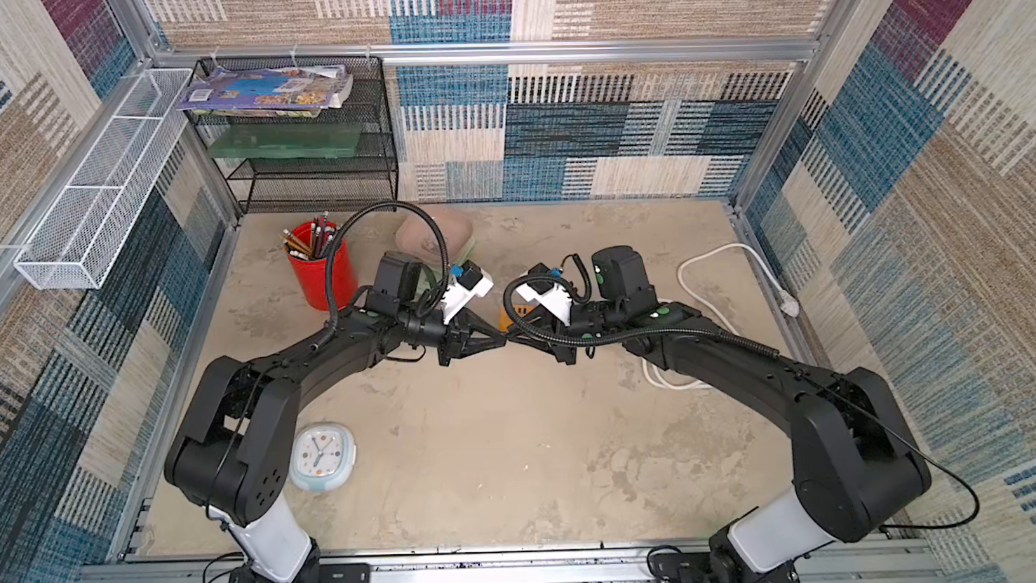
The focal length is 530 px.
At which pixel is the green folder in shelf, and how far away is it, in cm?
(240, 140), 100.8 cm
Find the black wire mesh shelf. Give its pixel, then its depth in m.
(344, 156), 0.951 m
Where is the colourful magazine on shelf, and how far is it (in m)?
(304, 91), 0.830 m
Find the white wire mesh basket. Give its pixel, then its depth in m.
(67, 249), 0.706 m
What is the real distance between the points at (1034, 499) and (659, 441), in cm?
43.7
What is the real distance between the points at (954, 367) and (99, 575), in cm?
125.1
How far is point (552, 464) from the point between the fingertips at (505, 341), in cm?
22.9
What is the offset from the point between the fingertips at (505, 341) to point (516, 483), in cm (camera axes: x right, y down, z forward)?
2.0, 22.9, 2.5
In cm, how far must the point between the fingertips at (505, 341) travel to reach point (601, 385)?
24.7
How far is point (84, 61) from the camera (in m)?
0.806
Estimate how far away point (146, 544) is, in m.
0.798
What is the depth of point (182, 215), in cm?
107.5
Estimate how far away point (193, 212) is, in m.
1.115
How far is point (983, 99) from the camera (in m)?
0.680
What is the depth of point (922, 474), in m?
0.466
